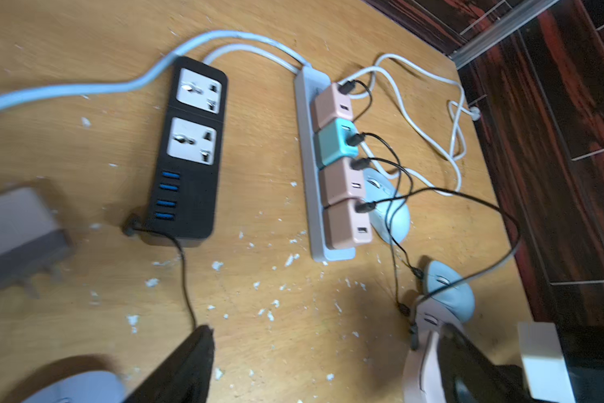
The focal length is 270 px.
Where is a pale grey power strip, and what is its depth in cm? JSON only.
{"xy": [309, 188], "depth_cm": 31.5}
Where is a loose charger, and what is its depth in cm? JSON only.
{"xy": [4, 234], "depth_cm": 16.0}
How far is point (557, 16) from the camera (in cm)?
62.3
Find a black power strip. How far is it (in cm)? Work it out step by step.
Location: (191, 155)
Edge pixels: (166, 234), (217, 69)
Size in the image = sqrt((217 - 166)^2 + (234 - 69)^2) = 173 px
Physical size ≈ 15.5 cm
Depth = focal length * physical size / size in the image = 270 * 15.5 / 173 = 24.2 cm
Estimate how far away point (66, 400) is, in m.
0.159
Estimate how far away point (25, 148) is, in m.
0.194
